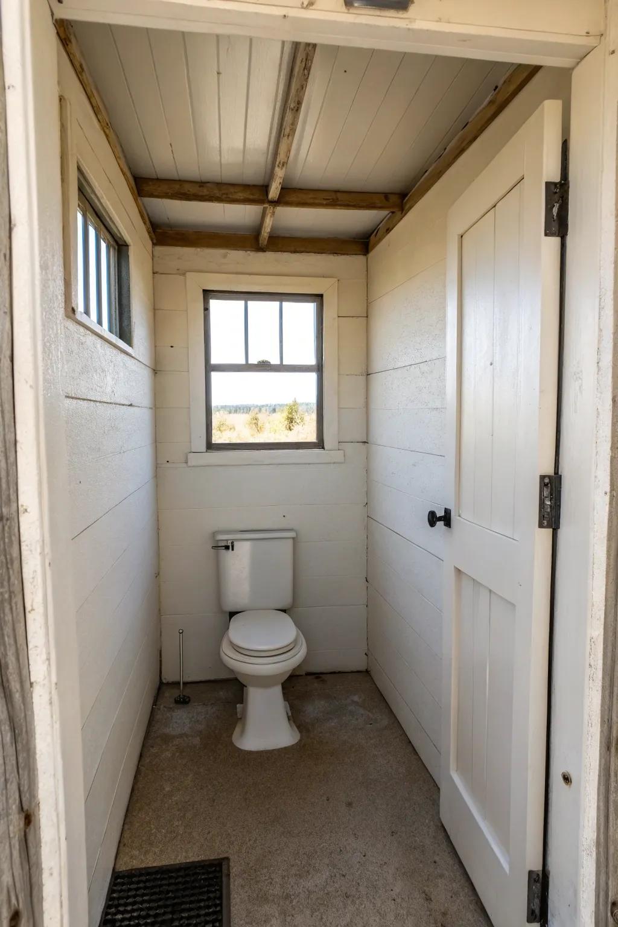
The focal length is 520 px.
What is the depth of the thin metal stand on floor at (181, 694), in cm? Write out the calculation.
Opposite edges: (182, 629), (182, 705)
Actual size ≈ 37.6 cm
Size in the image = 705 - 629 = 76 px
Depth = focal length × actual size / size in the image = 520 × 37.6 / 76 = 257.3 cm
